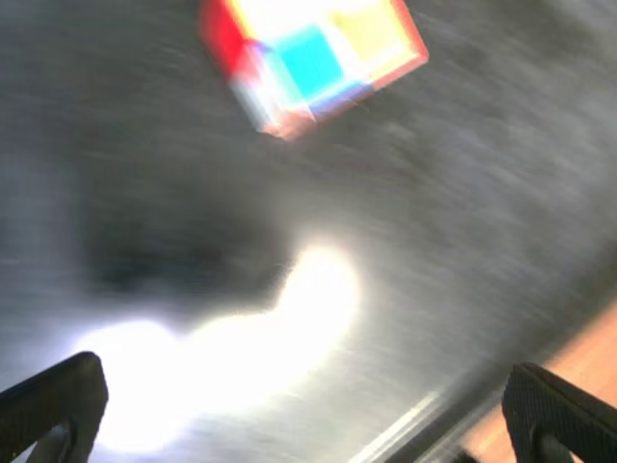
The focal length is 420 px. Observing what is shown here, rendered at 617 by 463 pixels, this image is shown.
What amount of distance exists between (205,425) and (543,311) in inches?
7.06

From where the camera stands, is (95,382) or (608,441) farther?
(95,382)

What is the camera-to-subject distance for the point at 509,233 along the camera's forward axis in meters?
0.212

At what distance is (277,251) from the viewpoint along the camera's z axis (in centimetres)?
18.7

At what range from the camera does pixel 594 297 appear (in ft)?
0.744

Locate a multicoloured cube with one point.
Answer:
(314, 58)

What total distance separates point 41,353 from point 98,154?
84mm

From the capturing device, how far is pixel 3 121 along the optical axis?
161 millimetres

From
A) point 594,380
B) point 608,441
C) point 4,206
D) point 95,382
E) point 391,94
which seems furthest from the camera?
point 594,380

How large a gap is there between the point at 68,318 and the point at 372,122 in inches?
6.08

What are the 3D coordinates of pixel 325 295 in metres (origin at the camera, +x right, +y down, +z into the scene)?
(0.008, 0.030, 0.195)

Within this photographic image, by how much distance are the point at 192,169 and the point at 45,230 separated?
63 millimetres

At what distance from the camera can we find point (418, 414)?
0.210 metres

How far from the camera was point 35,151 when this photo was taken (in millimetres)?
164

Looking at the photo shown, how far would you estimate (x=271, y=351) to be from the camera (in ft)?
0.624

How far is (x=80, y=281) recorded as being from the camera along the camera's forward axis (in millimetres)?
172

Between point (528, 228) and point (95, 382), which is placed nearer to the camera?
point (95, 382)

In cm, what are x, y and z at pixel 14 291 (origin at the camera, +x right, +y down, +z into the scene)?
(-11.8, 2.4, 16.7)
